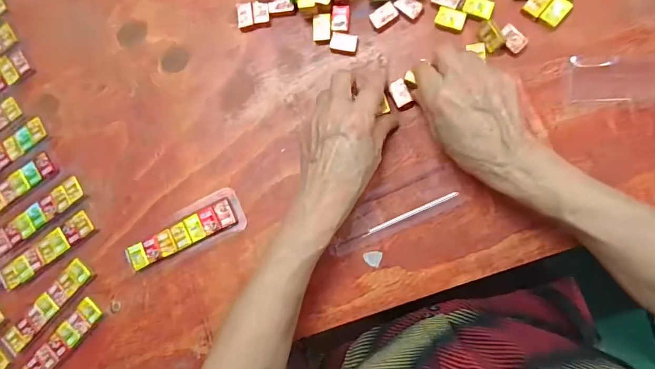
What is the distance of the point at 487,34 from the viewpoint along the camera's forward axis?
1.238 feet

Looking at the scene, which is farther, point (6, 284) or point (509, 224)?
point (6, 284)

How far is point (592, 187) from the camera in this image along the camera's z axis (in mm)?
309

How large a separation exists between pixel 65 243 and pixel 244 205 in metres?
0.199

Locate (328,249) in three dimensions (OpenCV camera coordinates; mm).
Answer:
(1, 63, 399)

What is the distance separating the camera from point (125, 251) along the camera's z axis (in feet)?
1.405

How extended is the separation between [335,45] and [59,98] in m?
0.307

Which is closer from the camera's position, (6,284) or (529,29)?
(529,29)

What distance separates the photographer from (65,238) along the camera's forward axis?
17.08 inches

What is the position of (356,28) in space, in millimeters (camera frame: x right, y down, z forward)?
(28, -154, 405)

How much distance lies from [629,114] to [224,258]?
39.8cm

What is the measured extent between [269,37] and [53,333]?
382 millimetres

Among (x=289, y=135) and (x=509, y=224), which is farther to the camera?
(x=289, y=135)

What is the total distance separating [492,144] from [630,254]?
0.126 metres

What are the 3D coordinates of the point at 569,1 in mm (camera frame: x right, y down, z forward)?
(218, -164, 369)

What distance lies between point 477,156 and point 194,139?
28.0cm

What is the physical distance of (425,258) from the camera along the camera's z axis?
0.384 metres

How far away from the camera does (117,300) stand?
0.433 m

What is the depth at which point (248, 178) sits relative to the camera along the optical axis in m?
0.415

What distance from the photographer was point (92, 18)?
44.9 cm

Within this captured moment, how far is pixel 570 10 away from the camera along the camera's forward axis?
1.209ft
